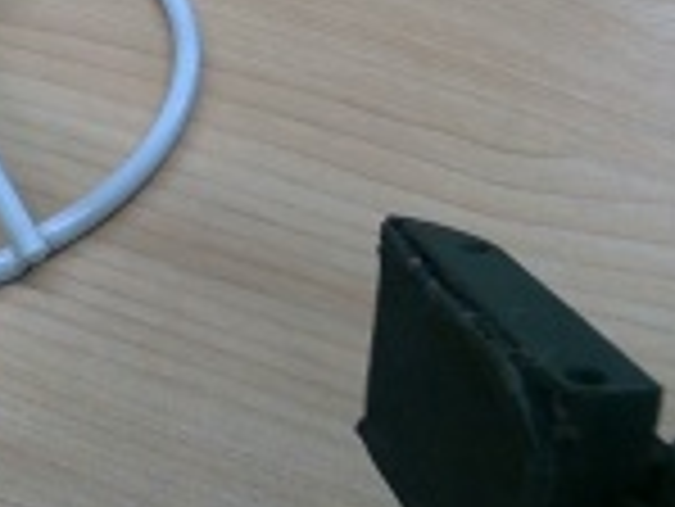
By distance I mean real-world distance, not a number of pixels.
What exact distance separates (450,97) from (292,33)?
0.037 metres

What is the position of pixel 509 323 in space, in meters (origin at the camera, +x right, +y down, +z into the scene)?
(0.013, 0.006, 0.084)

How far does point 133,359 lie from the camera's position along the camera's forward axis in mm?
164

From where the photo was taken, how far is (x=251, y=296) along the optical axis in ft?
0.580

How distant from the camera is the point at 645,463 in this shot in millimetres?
78

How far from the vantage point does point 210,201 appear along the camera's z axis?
0.621 feet

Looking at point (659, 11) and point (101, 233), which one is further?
point (659, 11)

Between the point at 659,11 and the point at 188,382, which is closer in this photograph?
the point at 188,382

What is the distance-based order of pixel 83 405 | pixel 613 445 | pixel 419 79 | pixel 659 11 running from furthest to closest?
pixel 659 11 → pixel 419 79 → pixel 83 405 → pixel 613 445

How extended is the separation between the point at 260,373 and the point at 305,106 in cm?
6.6

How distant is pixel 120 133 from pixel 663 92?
11.6 cm

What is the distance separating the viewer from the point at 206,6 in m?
0.225

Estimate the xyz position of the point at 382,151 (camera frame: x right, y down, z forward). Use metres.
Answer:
(0.008, -0.021, 0.205)

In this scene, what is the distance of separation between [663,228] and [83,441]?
0.385ft

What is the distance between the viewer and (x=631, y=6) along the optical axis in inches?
9.82

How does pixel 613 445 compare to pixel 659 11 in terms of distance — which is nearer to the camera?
pixel 613 445

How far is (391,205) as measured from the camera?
0.196 m

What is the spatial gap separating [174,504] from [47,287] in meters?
0.046

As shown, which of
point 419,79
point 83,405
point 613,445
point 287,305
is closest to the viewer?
point 613,445

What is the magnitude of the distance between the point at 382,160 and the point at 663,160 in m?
0.056

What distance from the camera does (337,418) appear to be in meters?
0.165

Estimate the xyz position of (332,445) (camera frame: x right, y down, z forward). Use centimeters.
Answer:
(-0.1, 3.1, 16.2)

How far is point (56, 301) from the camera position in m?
0.168
